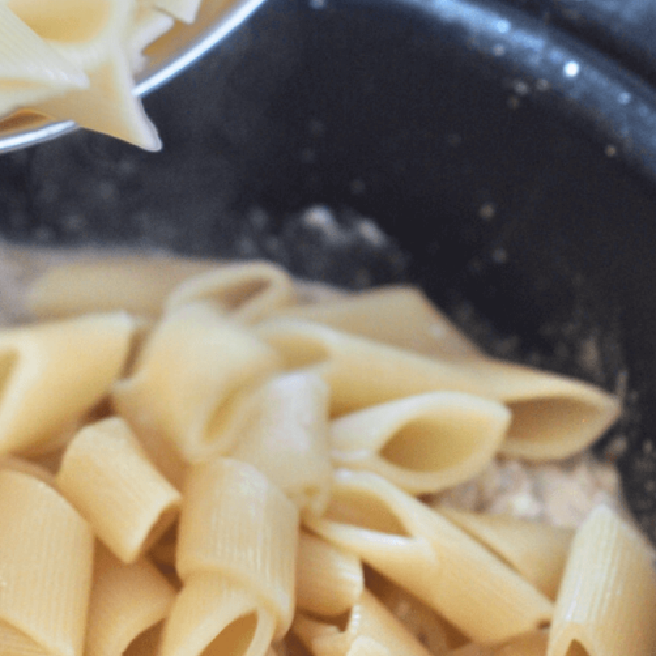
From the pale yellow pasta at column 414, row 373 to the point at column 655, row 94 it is 6 cm.
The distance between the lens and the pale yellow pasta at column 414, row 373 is 39 cm.
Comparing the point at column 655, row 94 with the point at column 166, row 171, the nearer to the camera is the point at column 655, row 94.
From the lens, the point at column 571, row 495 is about 39 cm away.
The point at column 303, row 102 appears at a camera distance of 42 cm.
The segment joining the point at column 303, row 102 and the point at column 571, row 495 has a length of 9 cm.
